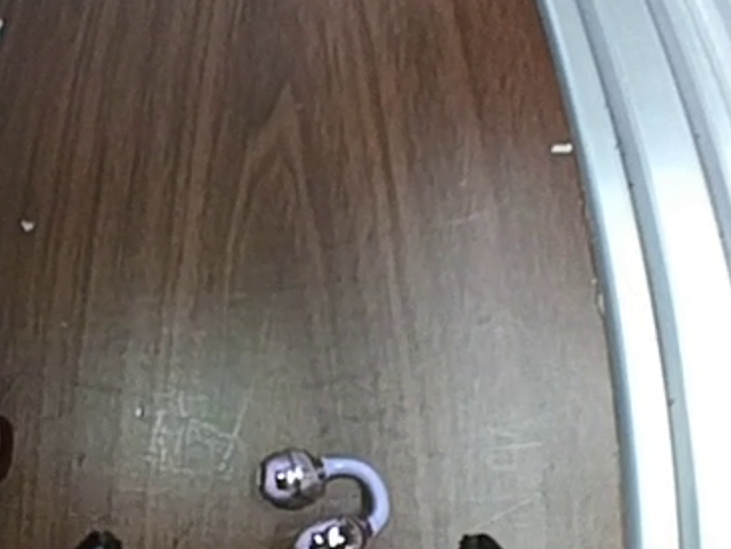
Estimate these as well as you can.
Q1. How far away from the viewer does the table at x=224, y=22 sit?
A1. Approximately 19 cm.

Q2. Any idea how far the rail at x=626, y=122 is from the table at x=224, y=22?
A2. I get 13 cm.

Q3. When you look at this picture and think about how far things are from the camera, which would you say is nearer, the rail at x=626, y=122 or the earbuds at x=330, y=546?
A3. Closer: the earbuds

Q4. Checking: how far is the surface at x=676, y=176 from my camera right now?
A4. I'd estimate 19 cm.

